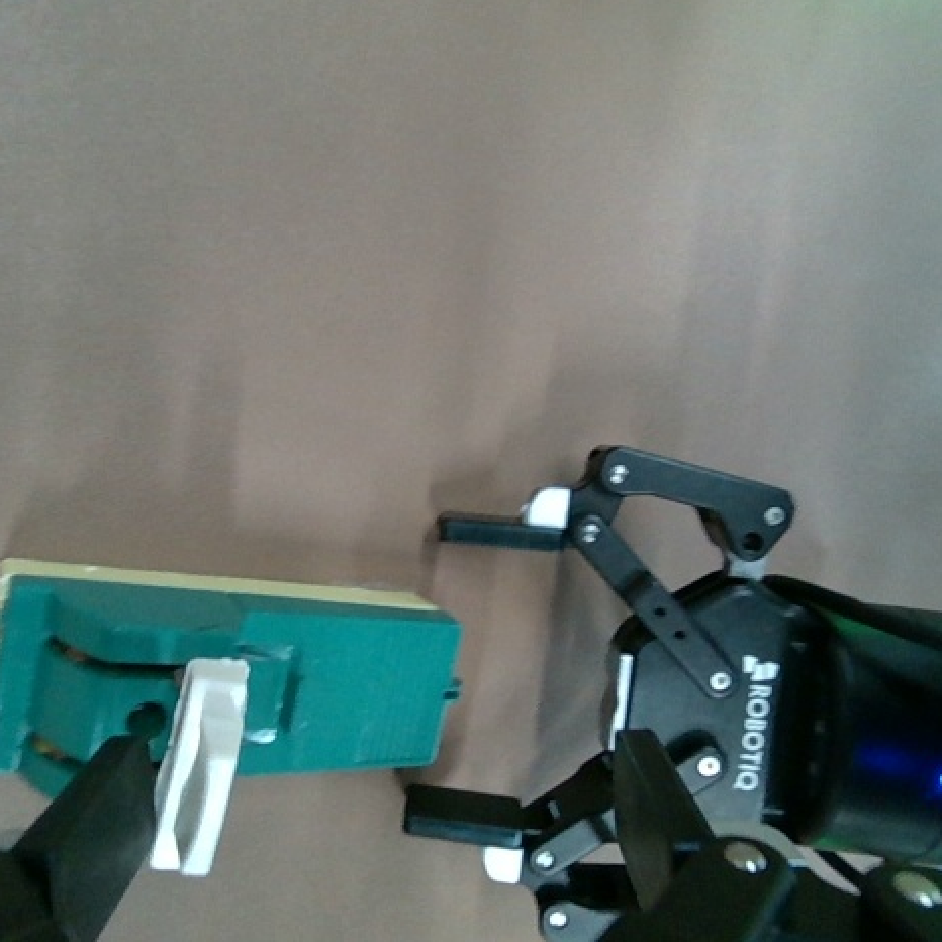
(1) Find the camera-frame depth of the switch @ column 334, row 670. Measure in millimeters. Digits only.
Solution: 206
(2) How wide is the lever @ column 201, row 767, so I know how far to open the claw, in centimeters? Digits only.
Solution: 1.3
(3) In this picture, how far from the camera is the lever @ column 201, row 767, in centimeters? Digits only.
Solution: 14.7
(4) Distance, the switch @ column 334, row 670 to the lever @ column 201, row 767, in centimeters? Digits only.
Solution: 6.2
